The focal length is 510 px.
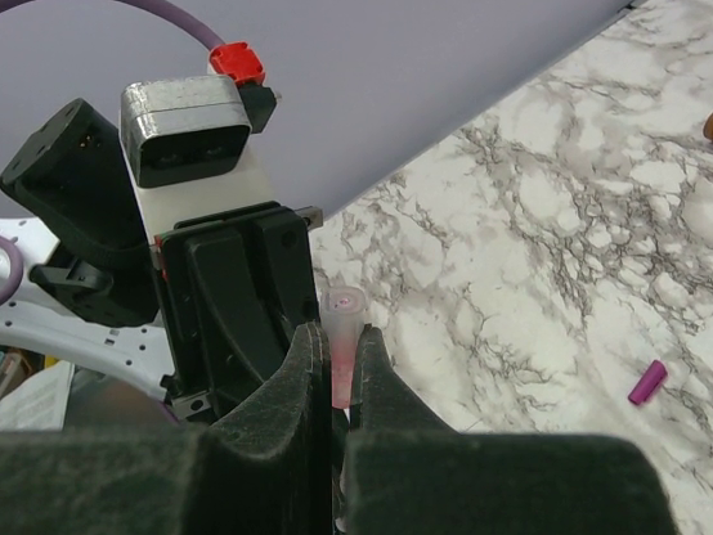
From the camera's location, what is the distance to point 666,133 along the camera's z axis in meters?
0.563

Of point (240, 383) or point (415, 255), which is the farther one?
point (415, 255)

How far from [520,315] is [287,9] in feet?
1.482

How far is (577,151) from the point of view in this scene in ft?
2.002

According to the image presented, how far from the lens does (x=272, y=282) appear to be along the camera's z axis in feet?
0.710

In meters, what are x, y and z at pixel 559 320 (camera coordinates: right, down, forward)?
(0.202, 0.053, 0.497)

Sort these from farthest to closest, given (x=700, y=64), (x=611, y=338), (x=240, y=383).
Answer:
1. (x=700, y=64)
2. (x=611, y=338)
3. (x=240, y=383)

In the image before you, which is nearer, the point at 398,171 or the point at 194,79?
the point at 194,79

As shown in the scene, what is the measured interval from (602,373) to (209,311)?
1.238ft

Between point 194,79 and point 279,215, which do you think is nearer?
point 194,79

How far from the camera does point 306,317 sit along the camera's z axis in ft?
0.732

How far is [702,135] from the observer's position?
0.539 metres

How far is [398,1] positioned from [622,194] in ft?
1.213

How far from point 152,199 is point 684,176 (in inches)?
21.08

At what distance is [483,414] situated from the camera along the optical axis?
48.1 centimetres

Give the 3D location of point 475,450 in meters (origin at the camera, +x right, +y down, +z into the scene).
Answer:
(0.008, 0.012, 0.033)

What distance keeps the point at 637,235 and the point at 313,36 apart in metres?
0.451

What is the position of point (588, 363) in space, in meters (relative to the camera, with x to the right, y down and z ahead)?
(0.215, 0.089, 0.460)

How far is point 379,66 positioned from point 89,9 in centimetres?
35.2

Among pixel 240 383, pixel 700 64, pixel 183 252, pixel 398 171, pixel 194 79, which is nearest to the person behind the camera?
pixel 194 79

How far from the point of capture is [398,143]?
2.552 ft

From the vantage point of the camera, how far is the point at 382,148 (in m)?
0.774

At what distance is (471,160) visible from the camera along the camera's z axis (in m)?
0.689
